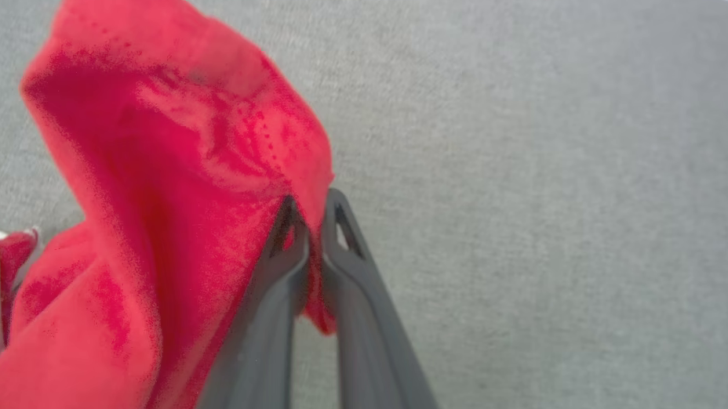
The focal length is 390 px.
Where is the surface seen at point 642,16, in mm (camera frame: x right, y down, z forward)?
(184, -125, 267)

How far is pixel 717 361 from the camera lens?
21.0 centimetres

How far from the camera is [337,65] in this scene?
8.04 inches

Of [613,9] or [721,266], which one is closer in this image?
[721,266]

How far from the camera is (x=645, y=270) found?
21.2 cm

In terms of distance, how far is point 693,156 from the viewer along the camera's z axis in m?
0.238

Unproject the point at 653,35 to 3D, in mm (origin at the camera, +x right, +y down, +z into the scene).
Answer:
(187, -110, 263)

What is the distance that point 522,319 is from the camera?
191 mm

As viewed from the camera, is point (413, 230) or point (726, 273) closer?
point (413, 230)

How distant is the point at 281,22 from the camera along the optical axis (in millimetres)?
205

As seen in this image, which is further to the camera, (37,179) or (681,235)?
(681,235)

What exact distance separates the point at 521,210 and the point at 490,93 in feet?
0.217

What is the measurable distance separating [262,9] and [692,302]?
27.3 cm

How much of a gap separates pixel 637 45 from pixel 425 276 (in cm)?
20.9

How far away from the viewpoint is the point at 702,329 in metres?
0.212

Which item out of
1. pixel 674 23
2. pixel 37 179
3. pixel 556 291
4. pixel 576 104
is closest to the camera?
pixel 37 179

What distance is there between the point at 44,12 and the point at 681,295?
0.367 m

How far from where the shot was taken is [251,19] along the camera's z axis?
20.2 cm

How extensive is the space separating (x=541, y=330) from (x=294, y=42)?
0.189 metres

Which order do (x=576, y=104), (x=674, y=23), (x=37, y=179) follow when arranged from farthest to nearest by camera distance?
(x=674, y=23)
(x=576, y=104)
(x=37, y=179)

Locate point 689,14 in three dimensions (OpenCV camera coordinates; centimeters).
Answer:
(22.4, -13.2, 27.9)

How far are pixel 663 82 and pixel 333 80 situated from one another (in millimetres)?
204

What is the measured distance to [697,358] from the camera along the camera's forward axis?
0.681 ft
